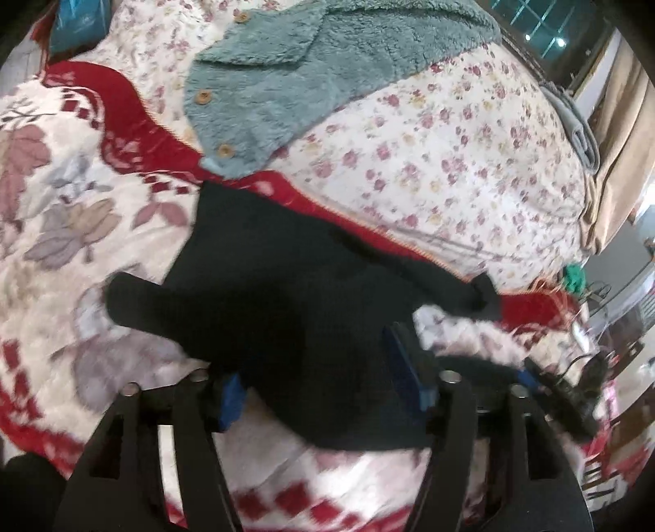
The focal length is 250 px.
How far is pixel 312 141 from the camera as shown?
0.381 m

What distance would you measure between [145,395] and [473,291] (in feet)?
1.500

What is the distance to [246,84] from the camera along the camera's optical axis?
319 mm

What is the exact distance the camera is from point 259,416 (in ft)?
0.520

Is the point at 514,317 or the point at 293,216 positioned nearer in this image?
the point at 293,216

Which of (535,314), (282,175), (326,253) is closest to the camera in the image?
(326,253)

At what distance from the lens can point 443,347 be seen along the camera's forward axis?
294 millimetres

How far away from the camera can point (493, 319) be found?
43.8 centimetres

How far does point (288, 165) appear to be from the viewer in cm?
39.7

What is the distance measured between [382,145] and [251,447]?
45.4 centimetres

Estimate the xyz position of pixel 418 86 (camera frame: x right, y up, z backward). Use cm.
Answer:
(17.8, 34.0, -36.0)

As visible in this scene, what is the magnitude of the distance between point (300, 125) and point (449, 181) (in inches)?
11.86

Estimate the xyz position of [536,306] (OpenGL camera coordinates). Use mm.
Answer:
(558, -101, -485)

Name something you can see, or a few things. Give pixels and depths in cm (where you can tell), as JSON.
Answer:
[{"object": "grey folded cloth", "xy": [581, 135]}, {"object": "teal fleece jacket", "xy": [295, 82], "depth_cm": 32.6}, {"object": "flowered sheet", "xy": [450, 155], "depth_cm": 42.3}]

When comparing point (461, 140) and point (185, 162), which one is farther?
point (461, 140)

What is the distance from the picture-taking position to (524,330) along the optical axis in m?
0.473

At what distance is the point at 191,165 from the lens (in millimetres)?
333

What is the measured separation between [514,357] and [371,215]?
1.369 ft
